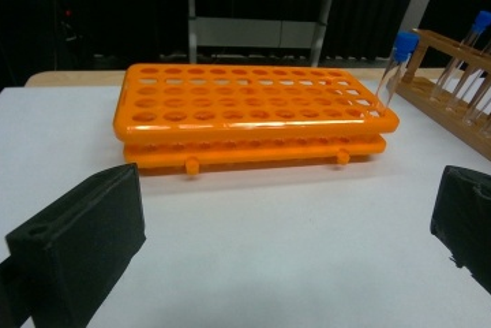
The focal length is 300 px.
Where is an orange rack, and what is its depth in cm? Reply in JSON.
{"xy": [203, 114], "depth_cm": 23.9}
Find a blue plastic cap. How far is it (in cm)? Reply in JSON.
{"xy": [484, 17], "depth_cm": 32.8}
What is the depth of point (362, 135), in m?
0.281
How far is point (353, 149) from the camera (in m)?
0.275
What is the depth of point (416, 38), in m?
0.229
